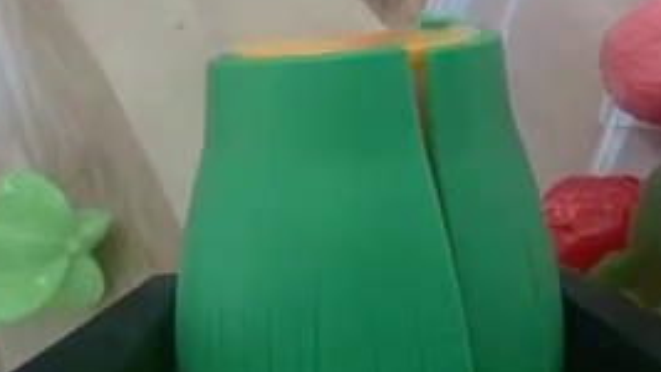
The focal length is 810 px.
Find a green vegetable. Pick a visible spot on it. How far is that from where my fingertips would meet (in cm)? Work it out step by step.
Where the fingertips would meet: at (362, 302), depth ≈ 10.9 cm
Green vegetable: at (372, 331), depth ≈ 7.6 cm
Ahead = object depth - fingertip depth = 7.6 - 10.9 = -3.3 cm
Right of the fingertips ≈ -0.2 cm
Down from the fingertips ≈ -0.3 cm
Distance = √(ahead² + right² + down²) = √((-3.3)² + (-0.2)² + (-0.3)²) = 3.3 cm
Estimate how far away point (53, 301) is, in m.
0.241
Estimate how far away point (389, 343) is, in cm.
7.6
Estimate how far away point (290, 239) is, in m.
0.079
